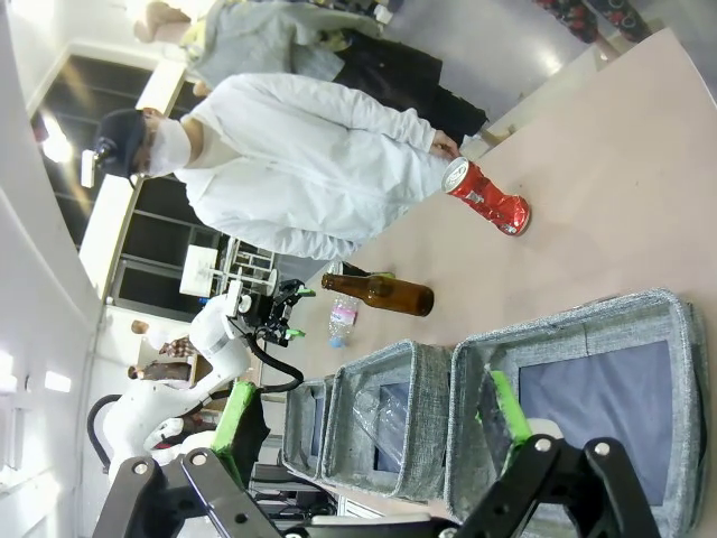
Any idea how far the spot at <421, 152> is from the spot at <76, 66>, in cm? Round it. 559 cm
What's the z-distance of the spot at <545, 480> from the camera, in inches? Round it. 3 in
